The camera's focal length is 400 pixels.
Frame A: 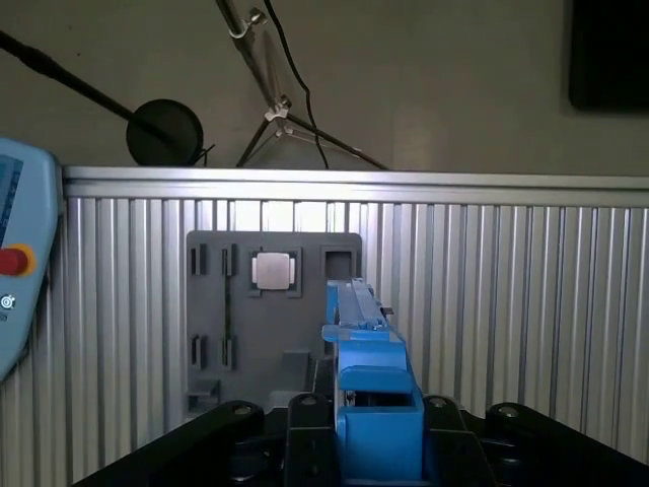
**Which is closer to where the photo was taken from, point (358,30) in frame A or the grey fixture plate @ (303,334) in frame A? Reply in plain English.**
The grey fixture plate @ (303,334) in frame A is closer.

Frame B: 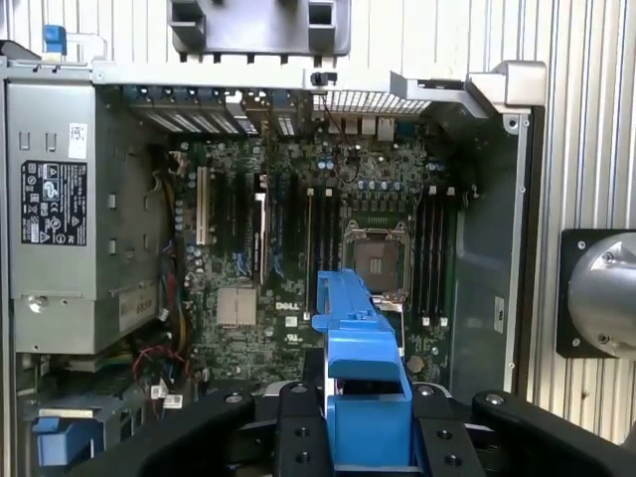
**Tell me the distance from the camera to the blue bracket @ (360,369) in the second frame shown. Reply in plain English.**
Depth: 111 millimetres.

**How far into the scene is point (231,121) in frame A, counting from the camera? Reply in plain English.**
Depth: 1264 millimetres.

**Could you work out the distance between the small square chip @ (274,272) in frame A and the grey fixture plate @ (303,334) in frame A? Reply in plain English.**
It's about 82 millimetres.

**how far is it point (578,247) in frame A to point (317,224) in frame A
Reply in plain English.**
It's about 318 millimetres.

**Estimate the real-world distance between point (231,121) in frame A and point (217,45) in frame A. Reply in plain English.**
Best guess: 245 millimetres.

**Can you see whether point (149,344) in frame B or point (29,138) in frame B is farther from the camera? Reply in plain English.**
Point (149,344) in frame B is deeper.

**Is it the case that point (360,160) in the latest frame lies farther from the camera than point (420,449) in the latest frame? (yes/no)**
yes

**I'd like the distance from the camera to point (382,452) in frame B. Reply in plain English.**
I'd say 103 millimetres.

